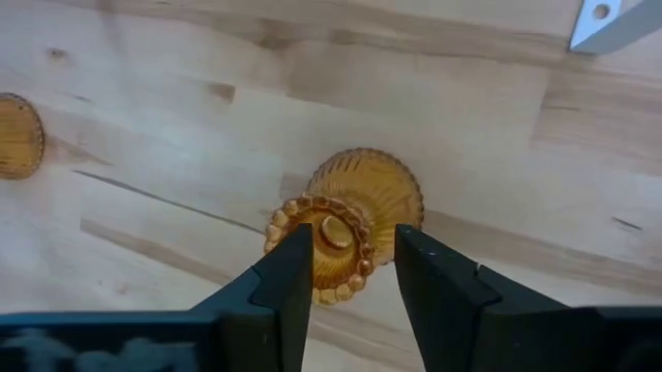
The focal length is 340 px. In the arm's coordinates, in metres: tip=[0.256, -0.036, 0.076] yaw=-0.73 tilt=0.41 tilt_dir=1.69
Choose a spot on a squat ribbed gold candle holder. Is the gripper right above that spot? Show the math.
Squat ribbed gold candle holder: at (350, 219)
Spot straight below the gripper: (363, 241)
Gap right in the picture ≈ -0.004 m
Gap up in the picture ≈ 0.007 m
Picture right, in the arm's axes = (cos(yaw), sin(yaw)) = (cos(-0.73), sin(-0.73)) = (0.745, -0.667)
Picture up, in the arm's axes = (-sin(yaw), cos(yaw)) = (0.667, 0.745)
Move = gap right · picture right + gap up · picture up = -0.004 · (0.745, -0.667) + 0.007 · (0.667, 0.745) = (0.002, 0.008) m
Goal = tip + move = (0.256, -0.036) + (0.002, 0.008) = (0.258, -0.028) m
Length of the move = √(0.002² + 0.008²) = 0.008 m
Lined up (within 0.02 m)? 0.008 < 0.02, so yes
